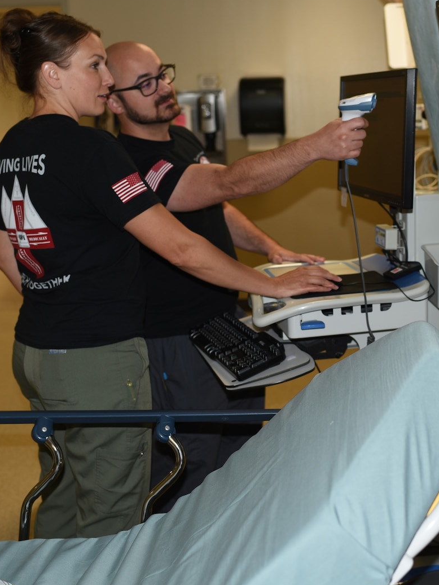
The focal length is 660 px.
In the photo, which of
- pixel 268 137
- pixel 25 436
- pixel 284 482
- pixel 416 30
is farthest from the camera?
pixel 268 137

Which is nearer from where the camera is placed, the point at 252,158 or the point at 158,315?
the point at 252,158

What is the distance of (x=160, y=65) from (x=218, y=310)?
85cm

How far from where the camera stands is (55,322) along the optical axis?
1681mm

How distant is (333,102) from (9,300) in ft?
10.0

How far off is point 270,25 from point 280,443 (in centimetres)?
417

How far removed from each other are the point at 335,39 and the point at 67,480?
3879 mm

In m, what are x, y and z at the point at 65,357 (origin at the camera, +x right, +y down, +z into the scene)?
(-0.39, 0.17, 1.67)

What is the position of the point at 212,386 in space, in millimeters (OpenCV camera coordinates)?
(-24, 326, 2287)

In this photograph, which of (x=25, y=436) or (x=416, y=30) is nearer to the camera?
(x=416, y=30)

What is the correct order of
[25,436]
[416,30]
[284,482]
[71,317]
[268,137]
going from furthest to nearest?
[268,137], [25,436], [416,30], [71,317], [284,482]

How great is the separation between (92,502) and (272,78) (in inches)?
145

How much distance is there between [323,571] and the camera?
0.88 m

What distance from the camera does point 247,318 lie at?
2.17 m

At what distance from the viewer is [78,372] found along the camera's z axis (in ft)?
5.49

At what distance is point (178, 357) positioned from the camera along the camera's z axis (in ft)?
7.34

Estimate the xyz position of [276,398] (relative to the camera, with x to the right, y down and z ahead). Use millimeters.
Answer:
(303, 561, 3495)

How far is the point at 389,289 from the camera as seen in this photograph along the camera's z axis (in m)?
1.85

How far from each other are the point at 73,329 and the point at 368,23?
389cm

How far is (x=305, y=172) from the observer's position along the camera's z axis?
4881 mm

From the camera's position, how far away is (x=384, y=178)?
1926 millimetres

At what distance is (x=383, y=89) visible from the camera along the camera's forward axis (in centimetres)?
186

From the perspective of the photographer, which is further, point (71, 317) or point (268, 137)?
point (268, 137)
